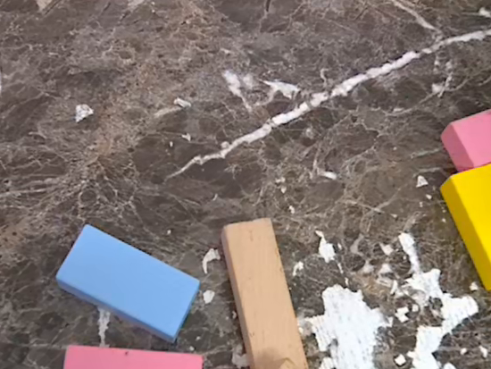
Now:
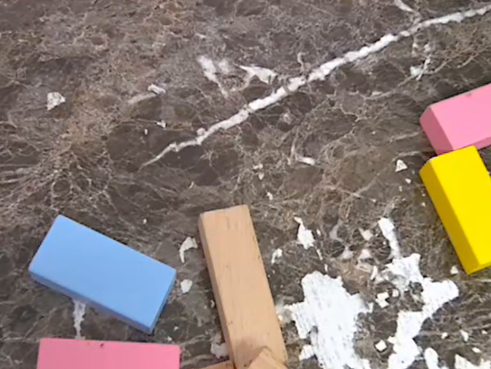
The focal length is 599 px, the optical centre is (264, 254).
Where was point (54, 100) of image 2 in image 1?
[82, 112]
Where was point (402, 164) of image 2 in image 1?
[422, 180]
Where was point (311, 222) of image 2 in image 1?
[332, 235]
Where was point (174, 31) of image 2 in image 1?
[200, 46]
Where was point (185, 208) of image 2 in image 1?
[208, 220]
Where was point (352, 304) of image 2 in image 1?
[371, 318]
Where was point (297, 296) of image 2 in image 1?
[318, 309]
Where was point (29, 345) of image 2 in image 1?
[55, 351]
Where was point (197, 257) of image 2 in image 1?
[220, 269]
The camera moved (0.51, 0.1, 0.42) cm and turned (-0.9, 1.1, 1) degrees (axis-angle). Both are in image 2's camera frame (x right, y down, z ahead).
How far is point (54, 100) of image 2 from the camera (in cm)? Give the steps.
In image 1: (82, 112)
Lens distortion: small, but non-square pixels can throw off triangulation
Depth by eye ≈ 31.2 cm
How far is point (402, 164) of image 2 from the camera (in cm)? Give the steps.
In image 1: (422, 180)
Lens distortion: small, but non-square pixels can throw off triangulation
Depth by eye ≈ 33.7 cm
